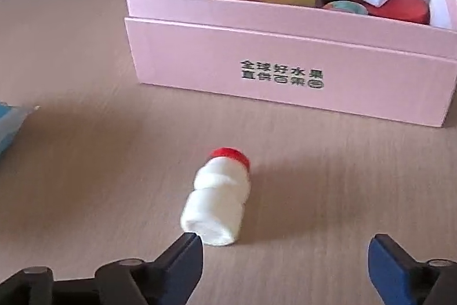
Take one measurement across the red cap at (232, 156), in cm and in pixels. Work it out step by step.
Real size ~ 1.9 cm
Edge pixels: (213, 151), (249, 162)
Size in pixels = sqrt((249 - 213)**2 + (162 - 151)**2) = 38 px
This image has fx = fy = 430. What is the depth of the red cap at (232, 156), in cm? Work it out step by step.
Depth = focal length * real size / size in pixels = 430 * 1.9 / 38 = 21.5 cm
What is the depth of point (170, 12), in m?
0.234
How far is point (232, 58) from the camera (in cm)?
24.8
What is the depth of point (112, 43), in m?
0.315
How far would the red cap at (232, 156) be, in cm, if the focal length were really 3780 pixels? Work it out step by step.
Depth = focal length * real size / size in pixels = 3780 * 1.9 / 38 = 189.0 cm
